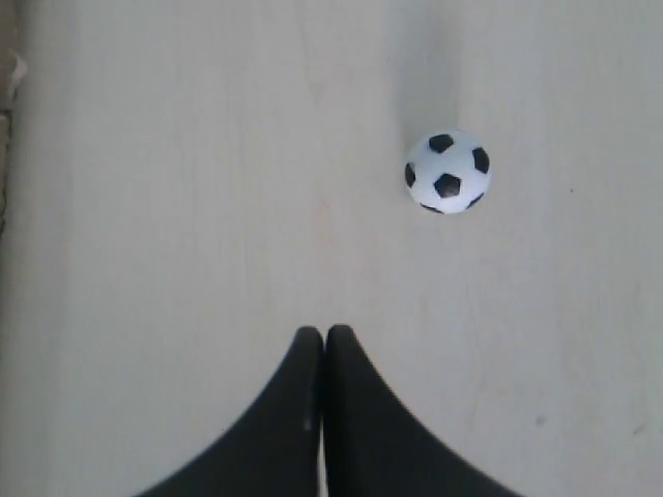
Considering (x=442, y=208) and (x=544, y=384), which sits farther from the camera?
(x=544, y=384)

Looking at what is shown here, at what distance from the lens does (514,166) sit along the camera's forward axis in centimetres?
23.9

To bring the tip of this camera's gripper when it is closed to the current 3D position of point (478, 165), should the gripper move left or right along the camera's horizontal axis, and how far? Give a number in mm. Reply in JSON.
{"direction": "right", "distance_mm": 58}

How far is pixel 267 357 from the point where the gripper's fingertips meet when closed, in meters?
0.099

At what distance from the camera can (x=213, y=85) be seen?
0.716ft

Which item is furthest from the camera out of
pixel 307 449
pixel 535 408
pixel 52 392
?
pixel 535 408

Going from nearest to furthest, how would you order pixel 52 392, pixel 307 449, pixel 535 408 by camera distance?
pixel 307 449, pixel 52 392, pixel 535 408

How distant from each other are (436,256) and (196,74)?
131mm

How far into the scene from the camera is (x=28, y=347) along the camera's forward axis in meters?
0.198

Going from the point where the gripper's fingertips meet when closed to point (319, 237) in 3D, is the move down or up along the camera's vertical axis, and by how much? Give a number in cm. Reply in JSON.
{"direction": "up", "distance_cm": 2.7}

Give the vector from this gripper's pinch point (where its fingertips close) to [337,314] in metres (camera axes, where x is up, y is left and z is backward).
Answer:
(-0.006, -0.004, -0.100)

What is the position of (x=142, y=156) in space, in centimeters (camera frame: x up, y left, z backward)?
(2.9, 7.7, -21.1)

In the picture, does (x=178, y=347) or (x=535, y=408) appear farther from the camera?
(x=535, y=408)

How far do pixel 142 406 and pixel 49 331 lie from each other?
4.6cm

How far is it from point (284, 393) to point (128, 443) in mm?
147

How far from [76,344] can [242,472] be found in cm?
16.5

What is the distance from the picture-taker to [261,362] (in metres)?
0.213

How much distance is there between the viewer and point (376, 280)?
0.735ft

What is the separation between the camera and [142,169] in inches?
8.31

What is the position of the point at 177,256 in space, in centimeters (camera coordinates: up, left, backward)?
(-1.2, 6.3, -21.1)

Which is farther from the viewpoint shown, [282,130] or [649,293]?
[649,293]

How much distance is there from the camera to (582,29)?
9.91 inches

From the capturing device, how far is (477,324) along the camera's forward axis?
0.231 meters

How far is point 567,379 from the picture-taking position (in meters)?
0.236

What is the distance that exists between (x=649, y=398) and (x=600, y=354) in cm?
3.3

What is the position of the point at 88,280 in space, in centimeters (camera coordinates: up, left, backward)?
(-2.1, 9.6, -20.4)

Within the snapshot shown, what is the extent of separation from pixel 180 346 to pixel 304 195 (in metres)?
0.081
